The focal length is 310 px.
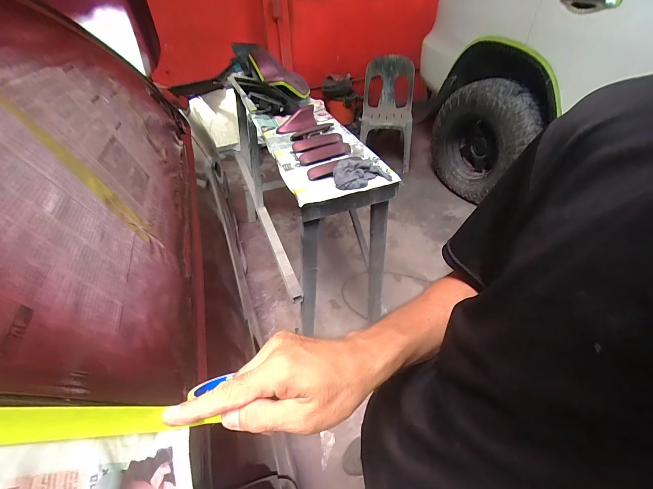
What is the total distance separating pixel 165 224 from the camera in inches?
19.14

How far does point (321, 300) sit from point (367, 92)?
1.284 m

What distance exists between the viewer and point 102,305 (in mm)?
274

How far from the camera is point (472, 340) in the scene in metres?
0.269

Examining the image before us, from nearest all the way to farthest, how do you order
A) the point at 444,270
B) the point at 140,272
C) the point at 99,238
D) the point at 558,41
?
the point at 99,238 < the point at 140,272 < the point at 558,41 < the point at 444,270

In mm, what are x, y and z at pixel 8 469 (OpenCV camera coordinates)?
(-158, 112, 152)

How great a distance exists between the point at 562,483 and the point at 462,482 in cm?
8.6

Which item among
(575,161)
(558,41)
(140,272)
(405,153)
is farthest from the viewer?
(405,153)

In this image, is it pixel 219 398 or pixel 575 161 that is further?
pixel 219 398

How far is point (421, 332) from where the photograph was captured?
32.3cm

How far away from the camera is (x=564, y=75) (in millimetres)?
1156

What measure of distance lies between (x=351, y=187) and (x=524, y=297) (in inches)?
22.32

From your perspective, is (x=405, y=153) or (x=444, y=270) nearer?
(x=444, y=270)

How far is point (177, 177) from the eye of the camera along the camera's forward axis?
26.00 inches

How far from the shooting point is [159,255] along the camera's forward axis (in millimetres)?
417

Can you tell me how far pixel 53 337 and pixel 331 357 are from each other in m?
0.209

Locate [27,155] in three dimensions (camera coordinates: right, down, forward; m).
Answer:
(-0.278, -0.083, 0.283)

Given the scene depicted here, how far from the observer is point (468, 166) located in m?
1.808

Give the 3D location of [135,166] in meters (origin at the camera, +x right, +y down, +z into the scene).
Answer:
(-0.305, -0.124, 0.487)

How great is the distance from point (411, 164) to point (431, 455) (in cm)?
202.2

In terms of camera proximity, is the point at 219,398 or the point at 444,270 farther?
the point at 444,270

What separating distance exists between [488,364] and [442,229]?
1689 millimetres

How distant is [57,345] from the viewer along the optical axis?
216mm
